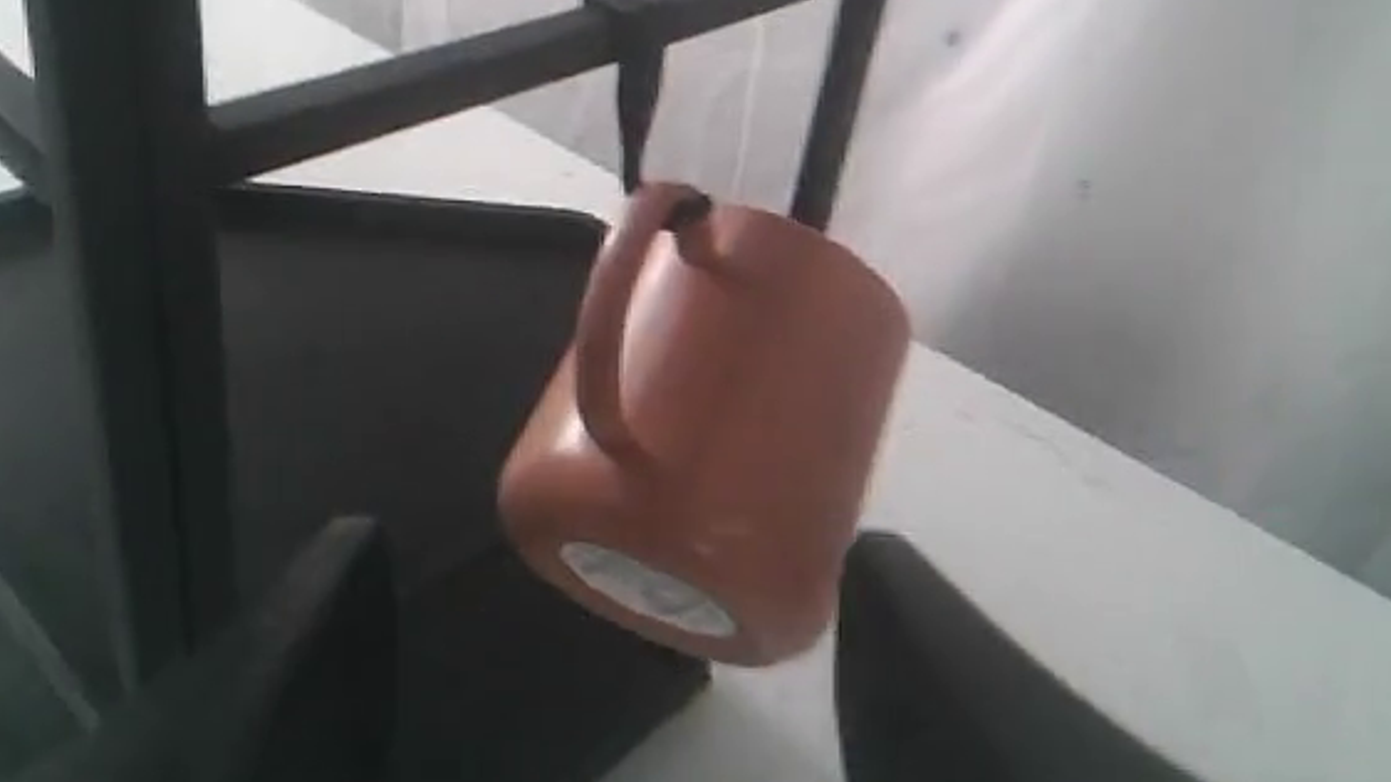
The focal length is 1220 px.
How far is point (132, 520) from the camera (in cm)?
21.6
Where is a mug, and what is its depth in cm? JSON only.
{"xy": [681, 491], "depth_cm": 28.2}
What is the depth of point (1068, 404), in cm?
77.9
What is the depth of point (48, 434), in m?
0.34
